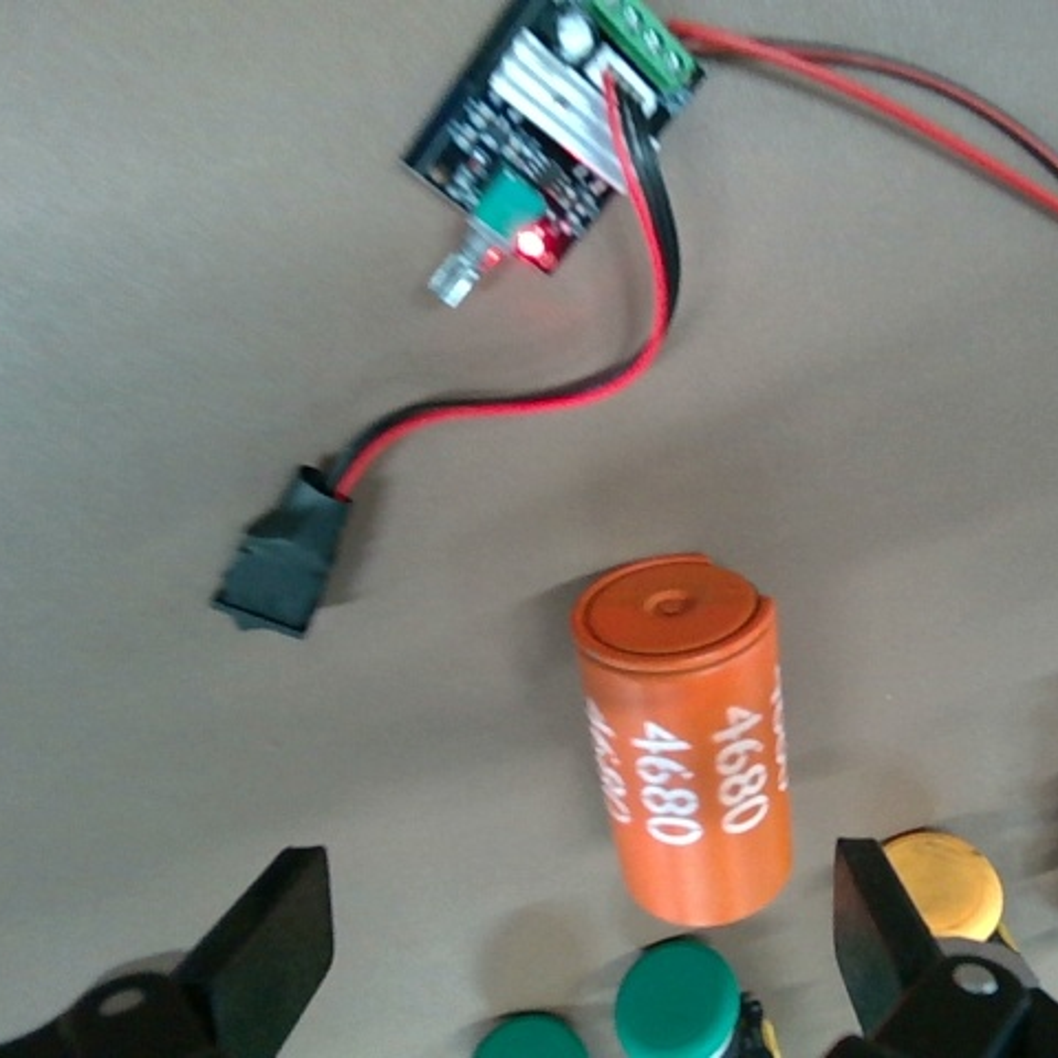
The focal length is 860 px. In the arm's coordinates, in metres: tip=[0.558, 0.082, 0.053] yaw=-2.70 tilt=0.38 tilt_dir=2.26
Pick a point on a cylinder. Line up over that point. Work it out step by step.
Cylinder: at (684, 739)
Where the gripper would land: (576, 674)
Offset right in the picture ≈ 0.023 m
Offset up in the picture ≈ 0.010 m (measured in the arm's xy plane; from this camera angle, the point appears below the landing spot)
Picture right, in the arm's axes = (cos(yaw), sin(yaw)) = (cos(-2.70), sin(-2.70)) = (-0.904, -0.427)
Picture up, in the arm's axes = (-sin(yaw), cos(yaw)) = (0.427, -0.904)
Move = offset right × picture right + offset up × picture up = 0.023 × (-0.904, -0.427) + 0.010 × (0.427, -0.904) = (-0.017, -0.019) m
Target = tip + move = (0.558, 0.082) + (-0.017, -0.019) = (0.541, 0.063) m
Distance to move = √((-0.017)² + (-0.019)²) = 0.025 m
Lined up already (within 0.02 m)? 0.025 ≥ 0.02, so no
